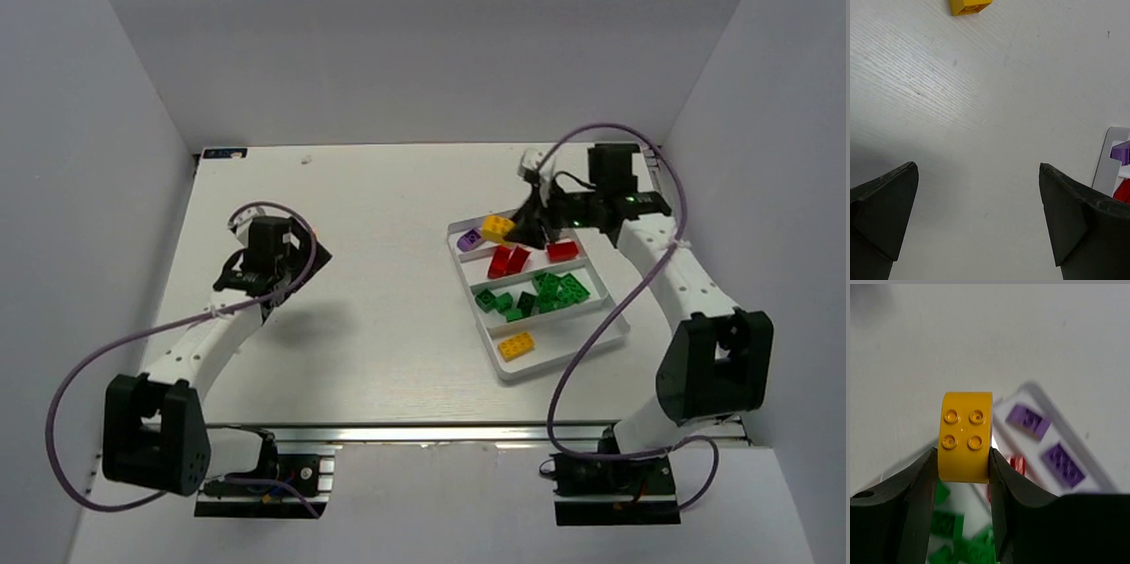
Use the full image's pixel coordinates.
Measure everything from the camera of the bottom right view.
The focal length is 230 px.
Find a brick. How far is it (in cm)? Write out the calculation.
Pixel: (965, 436)
Edge pixels: (962, 481), (967, 392)
Apparent size = sqrt((967 - 962)^2 + (481 - 392)^2) = 89 px
Physical size ≈ 5.7 cm
Depth = focal length * physical size / apparent size = 230 * 5.7 / 89 = 14.7 cm
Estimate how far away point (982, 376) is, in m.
0.383
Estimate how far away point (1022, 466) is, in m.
0.306
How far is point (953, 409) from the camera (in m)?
0.145
